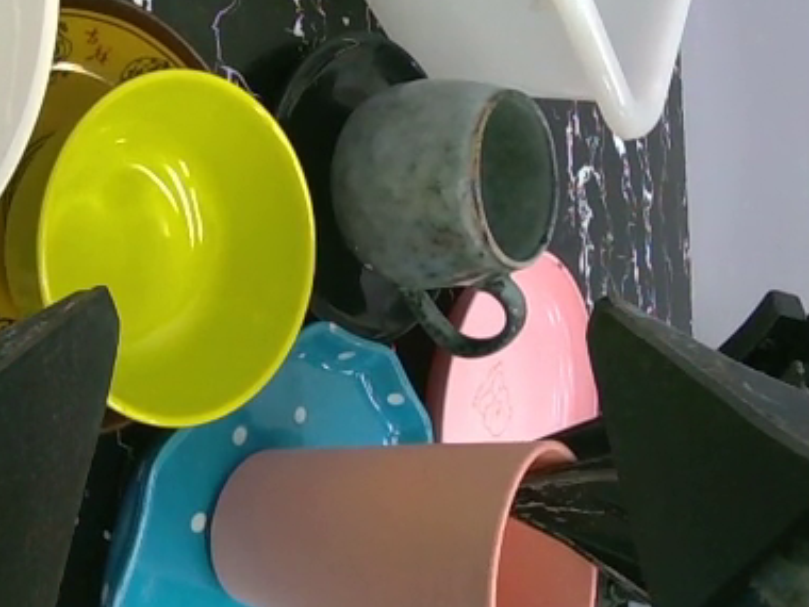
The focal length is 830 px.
**which direction does the grey mug at x=441, y=165 need to be dragged to reach the yellow bowl at x=177, y=203, right or left?
A. right B. left**
B

**Considering only the image's vertical axis, to reach the black saucer at x=348, y=69, which way does the grey mug at x=441, y=165 need to move?
A. down B. up**
B

**Is the grey mug at x=441, y=165 thinner than 20cm in width?
A. Yes B. No**
A

**What 3D move in camera directions (left/right, up/down, forward/back) takes the yellow bowl at x=177, y=203 to the position of the black saucer at x=348, y=69?
A. left 6.1cm / down 6.3cm / forward 8.1cm B. right 6.1cm / up 6.3cm / forward 8.1cm C. left 6.1cm / up 6.3cm / forward 8.1cm D. right 6.1cm / down 6.3cm / forward 8.1cm**
B

